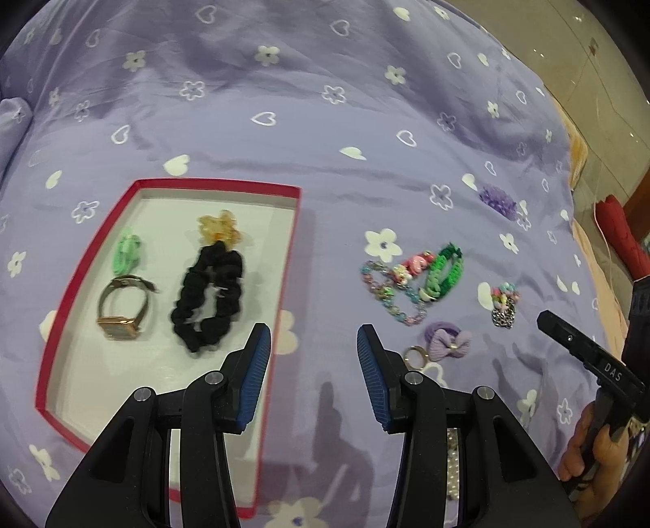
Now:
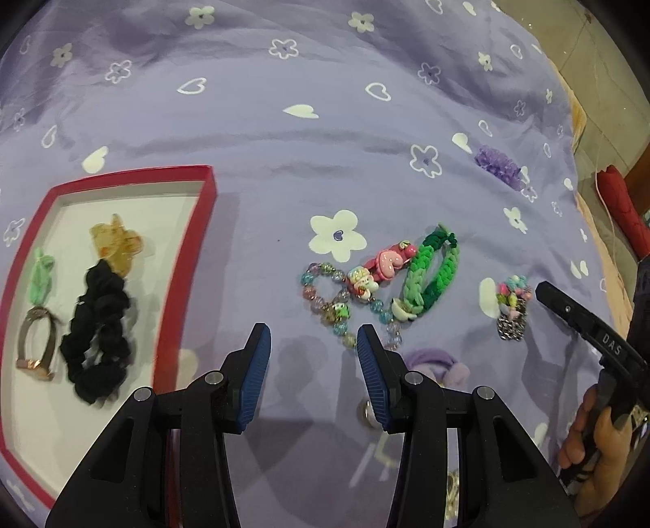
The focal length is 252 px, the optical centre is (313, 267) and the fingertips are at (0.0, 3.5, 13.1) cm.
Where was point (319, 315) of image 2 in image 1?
[374, 294]
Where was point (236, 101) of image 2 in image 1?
[303, 138]
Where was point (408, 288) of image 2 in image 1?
[430, 281]
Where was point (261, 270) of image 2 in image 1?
[336, 263]
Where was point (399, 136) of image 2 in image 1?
[423, 177]
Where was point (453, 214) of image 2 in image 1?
[460, 235]
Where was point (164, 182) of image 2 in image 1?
[258, 194]
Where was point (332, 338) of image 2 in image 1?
[383, 309]
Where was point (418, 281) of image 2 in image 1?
[436, 276]
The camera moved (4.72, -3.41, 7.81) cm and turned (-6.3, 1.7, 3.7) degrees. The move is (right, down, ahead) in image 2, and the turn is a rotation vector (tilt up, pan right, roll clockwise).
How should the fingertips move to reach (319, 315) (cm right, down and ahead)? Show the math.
In image 1: (374, 294)
Lens distortion: small
With the camera's turn undone = (374, 294) rotated by (6.3, -1.7, -3.7) degrees = (367, 262)
Disparity in y = 262 - 315 = -53 px
Pixels from centre = 262 - 267 = -5 px
Depth = (focal length · move down - pixels from centre · move ahead) / disparity = (252 · (-3.41) - (-5) · 7.81) / (-53) = (-859.32 - (-39.05)) / (-53) = -820.27 / (-53) = 15.5 cm
Right of the camera = (x - centre x) · depth / focal length = (319 - 313) · 15.5 / 252 = 0.4 cm
Down from the camera = (y - centre y) · depth / focal length = (315 - 267) · 15.5 / 252 = 3.0 cm
From the fingertips = (right, down, depth) - fingertips = (0.4, 3.0, 15.5) - (0.0, 3.5, 13.1) = (0.4, -0.5, 2.4) cm
Between the fingers? no
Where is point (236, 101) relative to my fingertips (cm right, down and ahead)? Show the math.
In image 1: (303, 138)
Lens distortion: too large to triangulate
Estimated depth ≈ 22.1 cm
Right of the camera ≈ -8.4 cm
Down from the camera ≈ -18.0 cm
From the fingertips = (right, down, depth) - fingertips = (-8.4, -18.0, 22.1) - (0.0, 3.5, 13.1) = (-8.4, -21.5, 9.0) cm
Between the fingers? no
